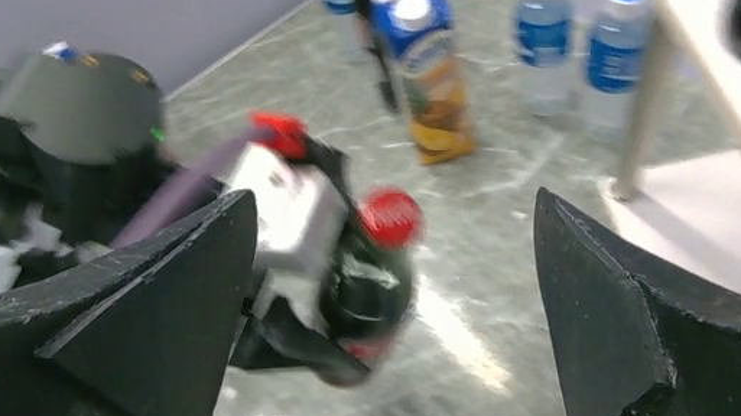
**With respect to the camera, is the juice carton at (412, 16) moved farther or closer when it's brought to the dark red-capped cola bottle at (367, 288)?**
closer

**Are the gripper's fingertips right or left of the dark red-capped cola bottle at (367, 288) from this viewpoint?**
right

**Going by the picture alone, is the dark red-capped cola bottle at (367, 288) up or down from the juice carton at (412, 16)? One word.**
down

